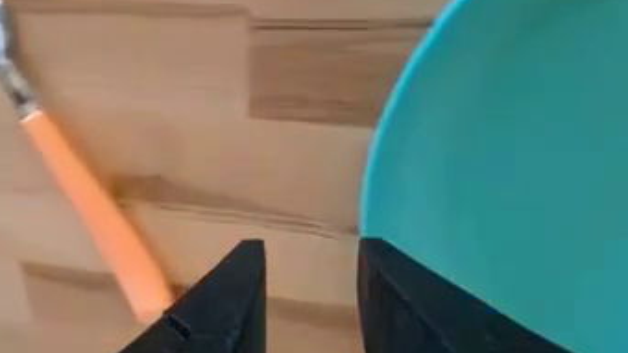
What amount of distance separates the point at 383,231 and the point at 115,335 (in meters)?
0.163

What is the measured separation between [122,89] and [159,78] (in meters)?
0.017

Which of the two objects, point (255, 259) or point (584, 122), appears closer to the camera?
point (255, 259)

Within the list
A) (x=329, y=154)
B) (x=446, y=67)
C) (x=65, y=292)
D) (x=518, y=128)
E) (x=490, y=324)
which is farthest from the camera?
(x=65, y=292)

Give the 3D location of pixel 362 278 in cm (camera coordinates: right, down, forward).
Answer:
(0.8, 1.7, 10.2)

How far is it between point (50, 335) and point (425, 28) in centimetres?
24.9

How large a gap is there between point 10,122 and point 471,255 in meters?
0.203

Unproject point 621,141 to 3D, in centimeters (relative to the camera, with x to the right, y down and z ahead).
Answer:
(10.6, -1.2, 21.8)

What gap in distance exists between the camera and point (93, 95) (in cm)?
23.9

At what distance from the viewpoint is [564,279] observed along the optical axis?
0.248 metres

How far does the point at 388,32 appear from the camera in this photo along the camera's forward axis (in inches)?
8.37

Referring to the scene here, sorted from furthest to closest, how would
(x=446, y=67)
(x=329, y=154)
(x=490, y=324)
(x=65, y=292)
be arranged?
1. (x=65, y=292)
2. (x=329, y=154)
3. (x=446, y=67)
4. (x=490, y=324)

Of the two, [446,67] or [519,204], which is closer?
[446,67]

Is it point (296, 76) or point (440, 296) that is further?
point (296, 76)

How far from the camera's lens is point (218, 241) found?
10.52 inches

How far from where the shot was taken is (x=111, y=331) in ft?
1.003

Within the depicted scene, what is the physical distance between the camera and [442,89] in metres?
0.204

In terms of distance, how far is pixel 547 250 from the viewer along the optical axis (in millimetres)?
243

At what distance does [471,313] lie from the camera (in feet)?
0.257

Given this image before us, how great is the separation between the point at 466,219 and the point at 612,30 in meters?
0.083

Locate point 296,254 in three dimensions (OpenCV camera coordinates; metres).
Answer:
(-0.008, 0.034, 0.265)

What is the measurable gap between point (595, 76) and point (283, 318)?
0.166 meters

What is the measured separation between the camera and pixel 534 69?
0.208 meters
